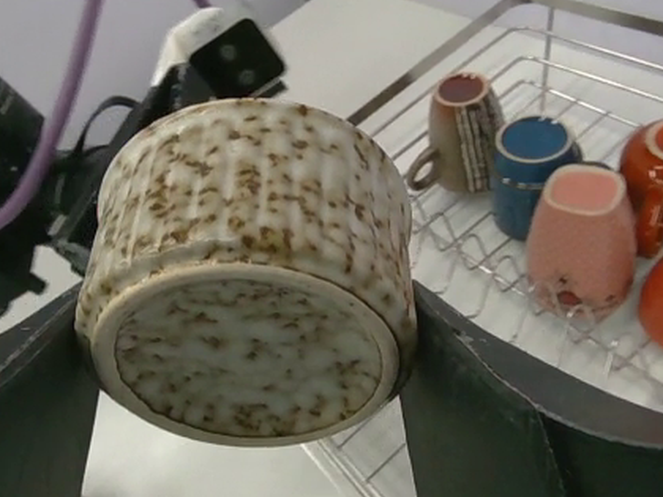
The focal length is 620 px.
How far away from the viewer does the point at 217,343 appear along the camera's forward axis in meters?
0.117

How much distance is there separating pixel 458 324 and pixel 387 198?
0.090 ft

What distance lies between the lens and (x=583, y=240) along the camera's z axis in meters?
0.390

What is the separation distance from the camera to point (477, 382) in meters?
0.092

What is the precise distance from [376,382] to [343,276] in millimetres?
30

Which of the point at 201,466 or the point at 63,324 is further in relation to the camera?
the point at 201,466

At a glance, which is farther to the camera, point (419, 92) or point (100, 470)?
point (419, 92)

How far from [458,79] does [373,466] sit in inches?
11.71

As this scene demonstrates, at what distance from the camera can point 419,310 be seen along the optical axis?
0.126 m

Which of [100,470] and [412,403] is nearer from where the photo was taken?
[412,403]

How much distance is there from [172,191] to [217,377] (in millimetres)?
41

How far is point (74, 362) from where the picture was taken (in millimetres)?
112

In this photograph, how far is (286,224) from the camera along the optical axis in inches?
4.00

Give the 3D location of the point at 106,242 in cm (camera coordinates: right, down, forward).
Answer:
(-4.1, -0.1, 10.9)

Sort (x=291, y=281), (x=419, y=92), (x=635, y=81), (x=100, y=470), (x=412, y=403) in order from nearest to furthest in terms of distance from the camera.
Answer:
(x=291, y=281) → (x=412, y=403) → (x=100, y=470) → (x=635, y=81) → (x=419, y=92)

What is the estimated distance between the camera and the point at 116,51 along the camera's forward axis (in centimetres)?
77.9

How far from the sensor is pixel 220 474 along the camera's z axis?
0.458m

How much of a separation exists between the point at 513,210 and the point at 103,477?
14.71 inches

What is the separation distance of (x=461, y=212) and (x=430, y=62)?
0.429ft

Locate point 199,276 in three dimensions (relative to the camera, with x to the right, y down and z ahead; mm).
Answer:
(-22, 5, 100)

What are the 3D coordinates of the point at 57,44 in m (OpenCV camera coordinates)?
(-0.342, -0.254, 0.726)

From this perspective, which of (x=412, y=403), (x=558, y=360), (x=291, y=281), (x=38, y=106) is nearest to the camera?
(x=291, y=281)

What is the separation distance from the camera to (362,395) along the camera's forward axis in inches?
4.98
